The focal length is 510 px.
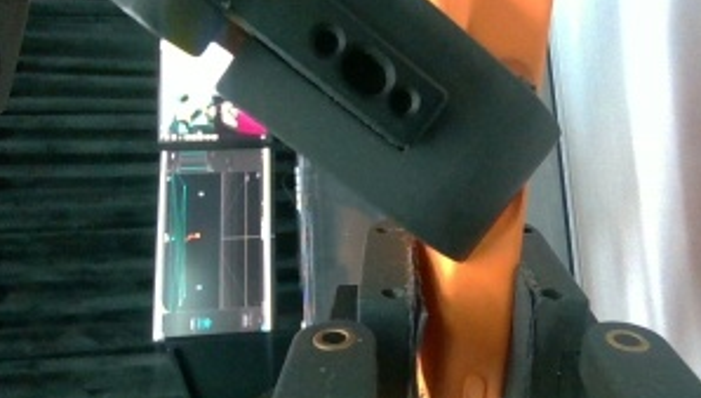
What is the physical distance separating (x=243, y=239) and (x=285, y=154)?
0.282 metres

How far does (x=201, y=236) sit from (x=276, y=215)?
0.710ft

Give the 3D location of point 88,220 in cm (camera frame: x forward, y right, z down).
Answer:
(187.5, -90.5, 7.8)

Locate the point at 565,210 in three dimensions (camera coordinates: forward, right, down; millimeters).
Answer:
(190, 84, 5)

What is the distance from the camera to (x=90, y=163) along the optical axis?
1.914 metres

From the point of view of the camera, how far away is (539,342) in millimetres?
73

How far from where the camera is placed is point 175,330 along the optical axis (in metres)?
1.426

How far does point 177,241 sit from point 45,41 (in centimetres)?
104.9

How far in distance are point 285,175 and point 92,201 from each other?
0.784 m

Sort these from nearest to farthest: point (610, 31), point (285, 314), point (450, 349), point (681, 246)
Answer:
1. point (450, 349)
2. point (681, 246)
3. point (610, 31)
4. point (285, 314)

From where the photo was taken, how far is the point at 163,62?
63.39 inches

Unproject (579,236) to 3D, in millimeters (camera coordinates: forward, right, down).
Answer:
(184, 87, 14)

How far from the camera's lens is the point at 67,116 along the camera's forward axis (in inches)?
76.60

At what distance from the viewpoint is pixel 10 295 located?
1834 mm

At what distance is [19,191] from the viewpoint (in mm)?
1900

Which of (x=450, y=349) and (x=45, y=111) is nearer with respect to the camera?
(x=450, y=349)

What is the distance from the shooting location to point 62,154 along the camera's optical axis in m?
1.922

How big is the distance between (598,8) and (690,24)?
0.149ft

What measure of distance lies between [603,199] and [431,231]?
0.128 m

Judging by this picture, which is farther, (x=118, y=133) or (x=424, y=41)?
(x=118, y=133)

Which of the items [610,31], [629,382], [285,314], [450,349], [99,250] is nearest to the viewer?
[629,382]

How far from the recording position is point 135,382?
177.3 cm

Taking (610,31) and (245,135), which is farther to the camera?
(245,135)
